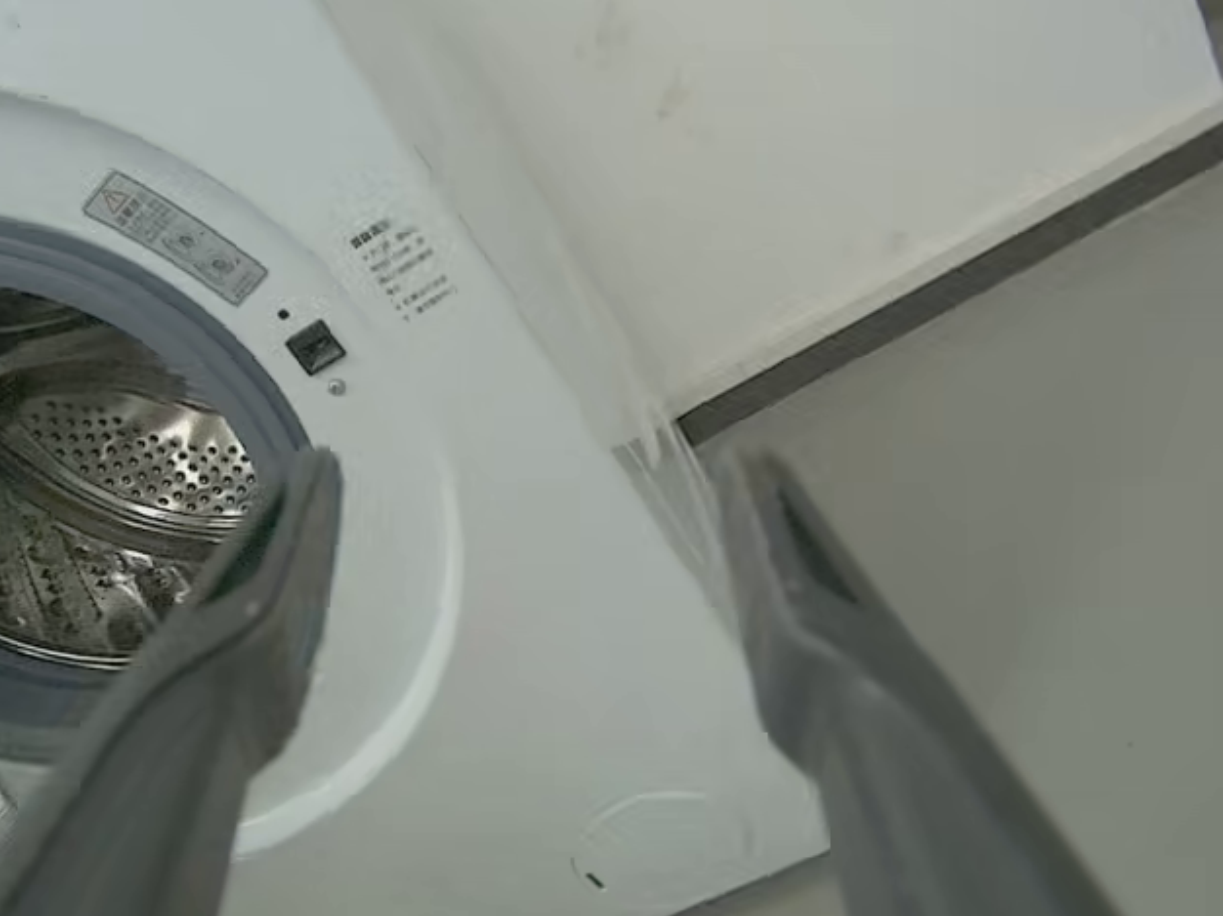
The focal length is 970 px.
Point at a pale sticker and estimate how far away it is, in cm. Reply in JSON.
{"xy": [131, 208], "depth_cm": 44.5}
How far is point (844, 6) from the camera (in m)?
0.951
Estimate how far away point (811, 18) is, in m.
0.956
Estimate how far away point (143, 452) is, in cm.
92.6
